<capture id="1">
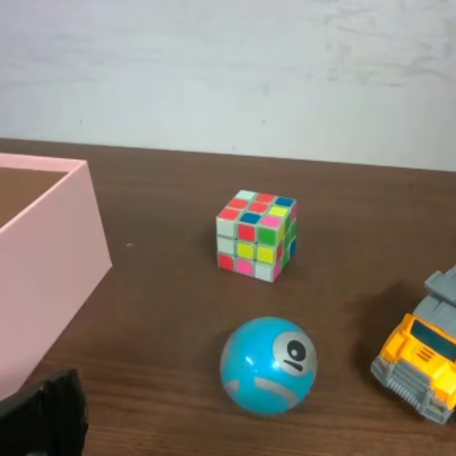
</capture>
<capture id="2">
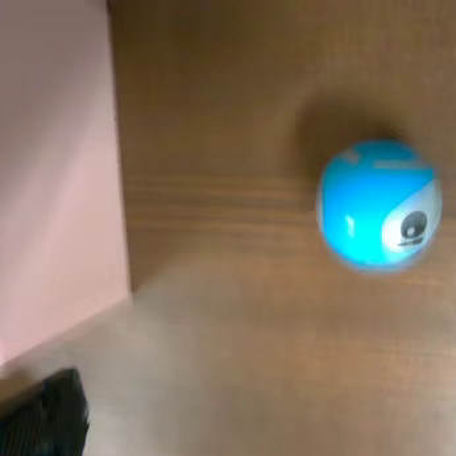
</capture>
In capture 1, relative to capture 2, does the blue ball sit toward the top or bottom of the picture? Bottom.
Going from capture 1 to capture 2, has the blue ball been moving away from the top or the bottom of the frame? The bottom.
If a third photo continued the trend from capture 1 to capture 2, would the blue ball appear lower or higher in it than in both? Higher.
